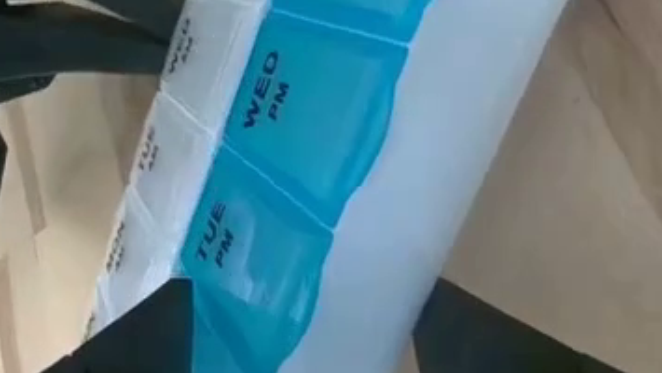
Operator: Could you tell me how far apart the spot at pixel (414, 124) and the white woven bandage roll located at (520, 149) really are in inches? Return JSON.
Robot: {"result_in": null}
Operator: I'd like the distance from the camera to the organiser located at (338, 101). (in inches) Return JSON.
Robot: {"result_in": 3.7}
